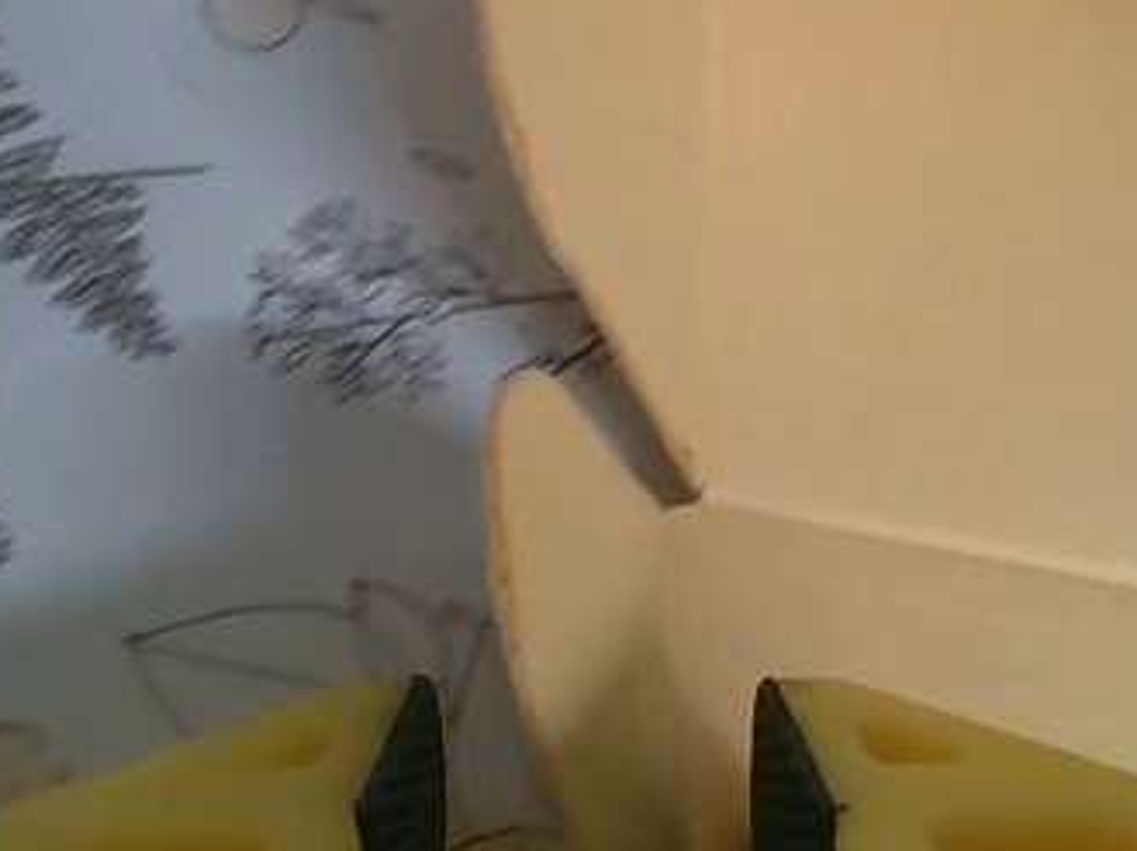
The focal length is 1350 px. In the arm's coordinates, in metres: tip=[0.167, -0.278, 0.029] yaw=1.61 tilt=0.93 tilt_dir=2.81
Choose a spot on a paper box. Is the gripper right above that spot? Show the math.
Paper box: at (1073, 202)
Where the gripper would land: (599, 740)
Gap right in the picture ≈ 0.066 m
Gap up in the picture ≈ 0.058 m
Picture right, in the arm's axes = (cos(yaw), sin(yaw)) = (cos(1.61), sin(1.61)) = (-0.039, 0.999)
Picture up, in the arm's axes = (-sin(yaw), cos(yaw)) = (-0.999, -0.039)
Move = gap right × picture right + gap up × picture up = 0.066 × (-0.039, 0.999) + 0.058 × (-0.999, -0.039) = (-0.061, 0.064) m
Goal = tip + move = (0.167, -0.278) + (-0.061, 0.064) = (0.106, -0.214) m
Length of the move = √((-0.061)² + 0.064²) = 0.088 m
Lined up (within 0.02 m)? 0.088 ≥ 0.02, so no
